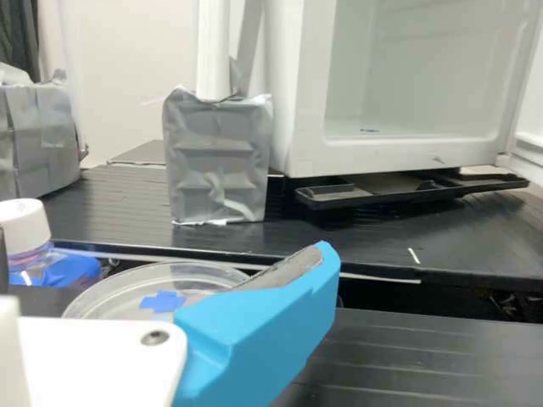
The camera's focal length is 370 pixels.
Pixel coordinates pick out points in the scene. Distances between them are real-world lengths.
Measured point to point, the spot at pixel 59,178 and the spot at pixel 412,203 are 39.7 cm apart.
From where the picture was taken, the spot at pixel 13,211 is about 24.2 cm away.
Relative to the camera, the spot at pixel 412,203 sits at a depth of 41.8 cm.
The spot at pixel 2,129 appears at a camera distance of 33.7 cm.
